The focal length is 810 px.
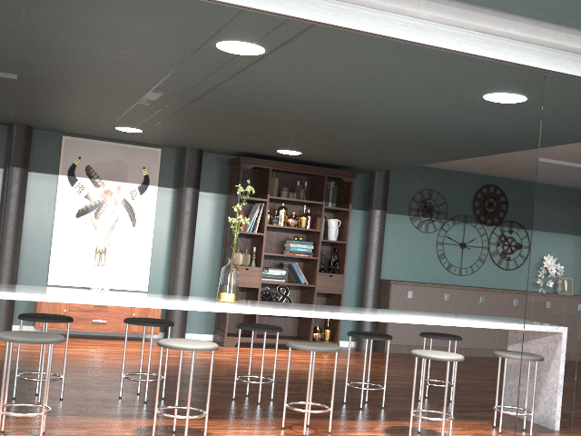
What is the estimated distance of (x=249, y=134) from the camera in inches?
281

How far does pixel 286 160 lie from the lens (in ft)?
28.9

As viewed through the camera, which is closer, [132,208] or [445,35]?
[445,35]

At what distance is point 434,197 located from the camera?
9754 mm

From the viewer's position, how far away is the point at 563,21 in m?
3.13

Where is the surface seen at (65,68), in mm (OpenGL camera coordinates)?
(-1378, 917, -5028)

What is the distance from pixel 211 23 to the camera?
3.67 meters

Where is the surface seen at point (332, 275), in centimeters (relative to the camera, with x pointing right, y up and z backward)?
(46, -63, -875)

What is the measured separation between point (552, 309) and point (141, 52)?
2522 millimetres

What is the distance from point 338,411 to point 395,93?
2144 millimetres

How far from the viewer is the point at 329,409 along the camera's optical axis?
4672 mm

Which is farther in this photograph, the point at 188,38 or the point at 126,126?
the point at 126,126

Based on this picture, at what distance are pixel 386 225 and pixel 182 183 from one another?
253 cm

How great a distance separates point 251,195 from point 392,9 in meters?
5.98

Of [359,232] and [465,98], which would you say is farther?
[359,232]

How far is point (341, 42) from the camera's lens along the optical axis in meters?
3.77

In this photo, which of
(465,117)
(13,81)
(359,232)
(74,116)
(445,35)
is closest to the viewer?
(13,81)

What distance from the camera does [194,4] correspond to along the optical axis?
11.2ft

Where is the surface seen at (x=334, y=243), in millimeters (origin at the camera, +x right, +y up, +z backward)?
(502, -294, -9122)

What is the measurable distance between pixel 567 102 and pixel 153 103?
3.42 meters

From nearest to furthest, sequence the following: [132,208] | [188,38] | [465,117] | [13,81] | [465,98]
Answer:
[13,81]
[188,38]
[465,98]
[465,117]
[132,208]

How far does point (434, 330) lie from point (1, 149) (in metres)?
7.33

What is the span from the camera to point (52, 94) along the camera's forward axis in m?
6.01
